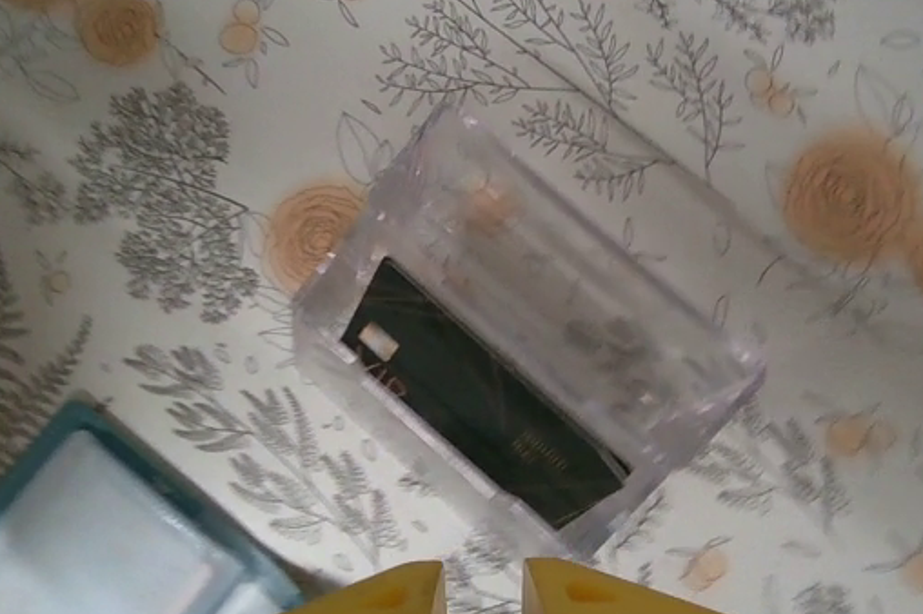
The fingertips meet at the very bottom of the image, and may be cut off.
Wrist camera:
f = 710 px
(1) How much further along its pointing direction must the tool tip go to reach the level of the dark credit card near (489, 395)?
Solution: 89 millimeters along the approach axis.
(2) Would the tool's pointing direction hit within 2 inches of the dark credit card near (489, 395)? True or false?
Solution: true
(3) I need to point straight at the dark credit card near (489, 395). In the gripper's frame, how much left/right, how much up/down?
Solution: Move the gripper 3 millimeters right and 23 millimeters down.
